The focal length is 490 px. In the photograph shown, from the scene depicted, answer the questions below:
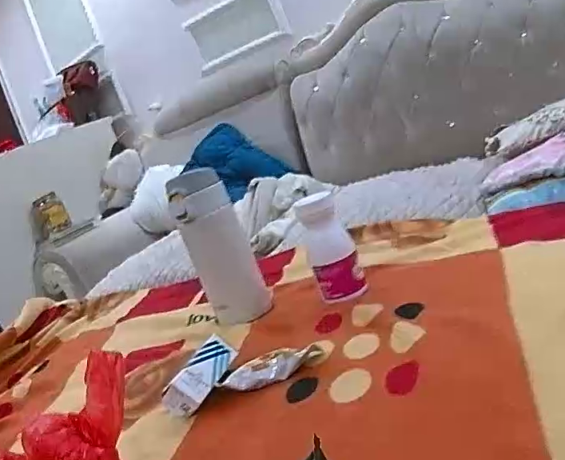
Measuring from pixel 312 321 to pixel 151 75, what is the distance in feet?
7.175

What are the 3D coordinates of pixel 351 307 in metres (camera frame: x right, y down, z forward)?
(0.066, 0.074, 0.465)

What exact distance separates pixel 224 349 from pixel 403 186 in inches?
41.21

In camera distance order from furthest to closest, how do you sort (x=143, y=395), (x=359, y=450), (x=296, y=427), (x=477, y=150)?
1. (x=477, y=150)
2. (x=143, y=395)
3. (x=296, y=427)
4. (x=359, y=450)

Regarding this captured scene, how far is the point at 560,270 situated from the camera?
38.7cm

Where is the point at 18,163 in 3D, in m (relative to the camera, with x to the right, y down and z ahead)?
(-1.119, -0.346, 1.909)

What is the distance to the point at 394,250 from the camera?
1.894 feet

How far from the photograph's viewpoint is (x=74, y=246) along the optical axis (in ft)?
6.177

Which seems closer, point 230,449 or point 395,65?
point 230,449

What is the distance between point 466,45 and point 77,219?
5.653 ft

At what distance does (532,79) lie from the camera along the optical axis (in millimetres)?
1380

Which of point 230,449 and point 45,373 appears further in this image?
point 45,373

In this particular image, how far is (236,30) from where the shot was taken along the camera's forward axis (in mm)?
2096

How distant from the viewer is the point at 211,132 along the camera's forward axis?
2086 mm

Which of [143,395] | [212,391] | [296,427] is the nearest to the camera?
[296,427]

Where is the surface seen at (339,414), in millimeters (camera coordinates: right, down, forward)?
(38, 121, 309)

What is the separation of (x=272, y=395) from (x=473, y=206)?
855 millimetres

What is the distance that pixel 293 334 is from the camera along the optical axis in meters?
0.455

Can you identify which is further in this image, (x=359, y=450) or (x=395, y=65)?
(x=395, y=65)

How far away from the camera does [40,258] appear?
186.3 centimetres

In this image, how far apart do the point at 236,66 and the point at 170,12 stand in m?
0.478

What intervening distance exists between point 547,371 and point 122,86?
100.23 inches

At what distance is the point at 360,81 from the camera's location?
167.7 centimetres
